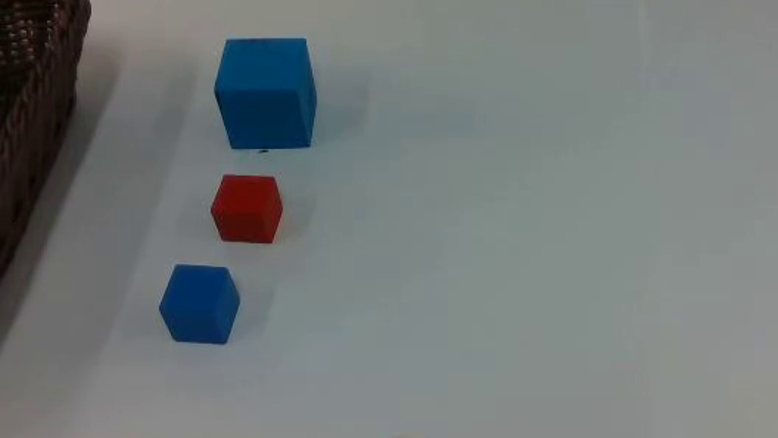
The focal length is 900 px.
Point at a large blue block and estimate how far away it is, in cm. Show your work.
Position in the image: (267, 95)
Edge pixels: (265, 39), (265, 149)
Apparent size = 149 - 39 = 110 px
True size ≈ 6.8 cm
Depth = focal length × true size / apparent size = 900 × 6.8 / 110 = 55.6 cm
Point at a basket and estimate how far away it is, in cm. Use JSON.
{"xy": [37, 71], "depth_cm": 50.8}
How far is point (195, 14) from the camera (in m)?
0.66
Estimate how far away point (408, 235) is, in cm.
51.9
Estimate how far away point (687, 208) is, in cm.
52.7
